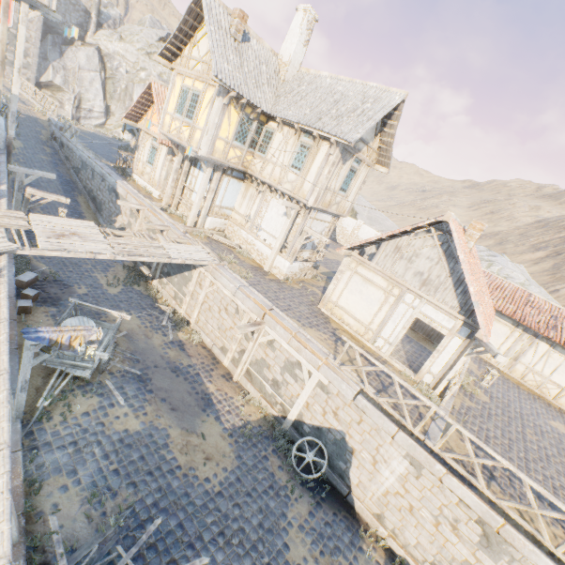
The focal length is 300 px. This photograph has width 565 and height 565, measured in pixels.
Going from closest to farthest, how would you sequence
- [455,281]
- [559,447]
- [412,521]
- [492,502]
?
1. [492,502]
2. [412,521]
3. [455,281]
4. [559,447]

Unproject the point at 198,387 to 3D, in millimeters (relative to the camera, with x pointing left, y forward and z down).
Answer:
(3183, 11369, 3936)

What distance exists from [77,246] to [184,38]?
35.9ft

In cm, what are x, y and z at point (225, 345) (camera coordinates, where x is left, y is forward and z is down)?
(249, 1311, 274)

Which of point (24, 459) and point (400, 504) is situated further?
point (400, 504)

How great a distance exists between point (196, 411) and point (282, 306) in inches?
201

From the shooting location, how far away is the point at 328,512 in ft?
30.6

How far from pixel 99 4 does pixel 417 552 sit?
63.8m

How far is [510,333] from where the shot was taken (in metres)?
17.6

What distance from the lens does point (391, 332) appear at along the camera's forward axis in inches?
489

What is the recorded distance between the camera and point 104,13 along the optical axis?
4287cm

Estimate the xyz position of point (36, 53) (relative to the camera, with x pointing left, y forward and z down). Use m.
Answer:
(31.68, 37.21, -29.41)

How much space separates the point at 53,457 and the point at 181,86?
15.3 m

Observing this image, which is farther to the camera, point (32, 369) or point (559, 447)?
point (559, 447)

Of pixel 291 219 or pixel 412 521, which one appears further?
pixel 291 219

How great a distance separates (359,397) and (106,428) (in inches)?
296

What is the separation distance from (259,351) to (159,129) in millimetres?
12629

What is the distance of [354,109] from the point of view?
43.7 ft

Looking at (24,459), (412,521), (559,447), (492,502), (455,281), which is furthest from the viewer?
(559,447)

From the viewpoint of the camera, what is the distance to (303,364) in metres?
10.6

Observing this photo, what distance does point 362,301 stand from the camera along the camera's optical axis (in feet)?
43.0

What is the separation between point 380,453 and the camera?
30.5 ft

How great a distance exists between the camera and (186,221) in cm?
1673
